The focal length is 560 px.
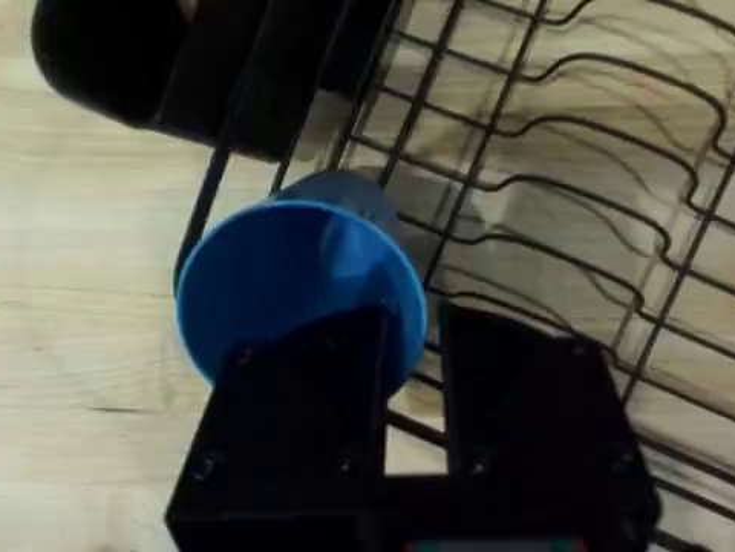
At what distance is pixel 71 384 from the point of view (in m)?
0.33

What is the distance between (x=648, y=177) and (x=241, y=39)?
0.20 m

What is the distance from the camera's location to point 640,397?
0.28 meters

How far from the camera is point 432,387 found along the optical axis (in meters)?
0.30

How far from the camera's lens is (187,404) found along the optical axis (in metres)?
0.32

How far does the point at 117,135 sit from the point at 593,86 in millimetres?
255

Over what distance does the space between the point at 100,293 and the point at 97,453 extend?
0.303ft

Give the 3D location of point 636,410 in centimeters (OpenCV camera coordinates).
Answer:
(13.7, 6.9, 27.8)

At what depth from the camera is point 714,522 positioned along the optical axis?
0.28m

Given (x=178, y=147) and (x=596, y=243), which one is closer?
(x=596, y=243)

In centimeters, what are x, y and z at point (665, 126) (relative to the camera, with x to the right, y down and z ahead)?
(14.7, -7.4, 26.5)

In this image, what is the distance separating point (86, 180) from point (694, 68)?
32.5cm

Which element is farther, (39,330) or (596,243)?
(39,330)

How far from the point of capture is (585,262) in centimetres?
27.6

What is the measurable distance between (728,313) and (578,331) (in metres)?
0.07

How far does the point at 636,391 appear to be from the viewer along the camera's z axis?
0.28 meters

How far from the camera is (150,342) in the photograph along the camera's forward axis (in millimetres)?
324

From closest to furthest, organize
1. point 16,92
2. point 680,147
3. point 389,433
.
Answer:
point 680,147, point 389,433, point 16,92

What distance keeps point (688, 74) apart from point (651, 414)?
17.0 centimetres

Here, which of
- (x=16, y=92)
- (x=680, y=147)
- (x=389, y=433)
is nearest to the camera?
(x=680, y=147)

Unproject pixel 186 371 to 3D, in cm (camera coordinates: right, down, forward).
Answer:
(-10.1, 5.3, 32.1)

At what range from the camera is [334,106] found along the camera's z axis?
0.965 feet

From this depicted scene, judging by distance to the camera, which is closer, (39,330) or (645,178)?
(645,178)
